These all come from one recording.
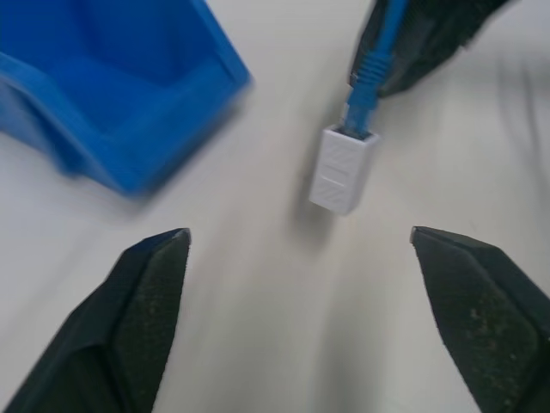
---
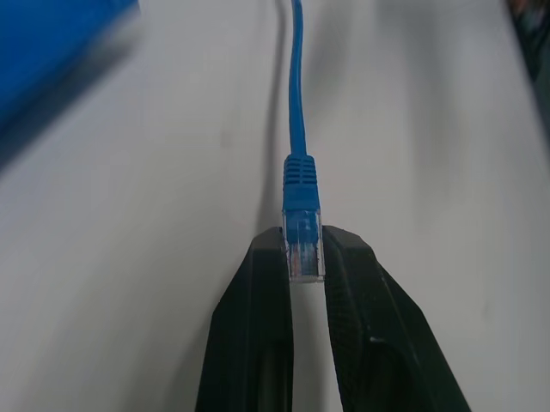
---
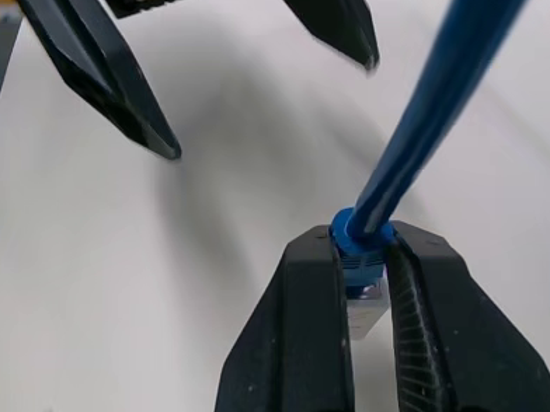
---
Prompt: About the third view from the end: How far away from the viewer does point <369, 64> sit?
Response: 12.7 centimetres

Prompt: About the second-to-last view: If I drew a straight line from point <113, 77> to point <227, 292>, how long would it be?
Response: 14.7 centimetres

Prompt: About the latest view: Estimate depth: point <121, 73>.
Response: 14.2 centimetres

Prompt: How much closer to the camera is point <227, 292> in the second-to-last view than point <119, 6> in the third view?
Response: 12.8 centimetres

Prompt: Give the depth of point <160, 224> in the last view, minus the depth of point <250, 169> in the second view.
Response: 8.4 centimetres

